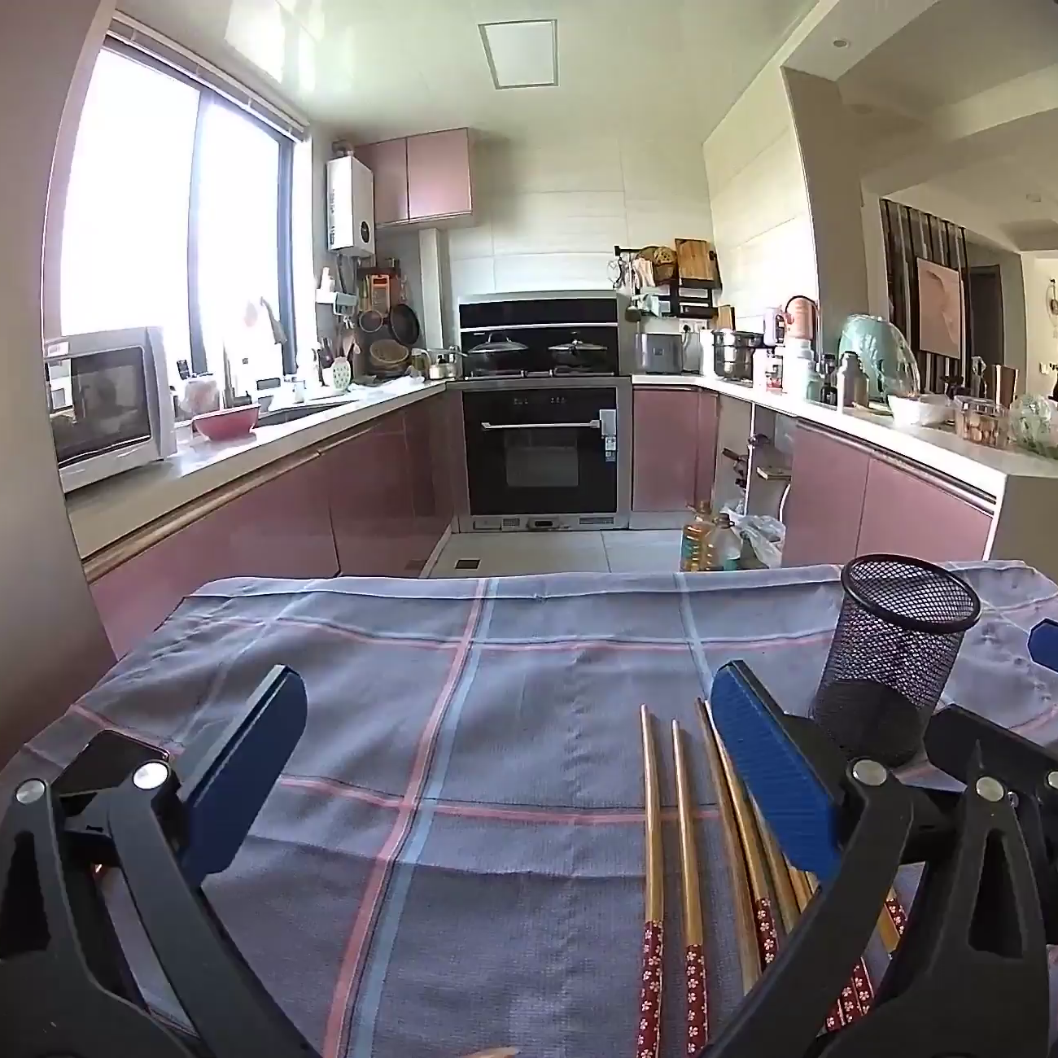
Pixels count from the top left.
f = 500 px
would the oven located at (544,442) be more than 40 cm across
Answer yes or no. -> yes
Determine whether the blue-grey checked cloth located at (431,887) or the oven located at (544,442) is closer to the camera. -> the blue-grey checked cloth
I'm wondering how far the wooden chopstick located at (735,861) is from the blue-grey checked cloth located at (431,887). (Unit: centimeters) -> 13.2 cm
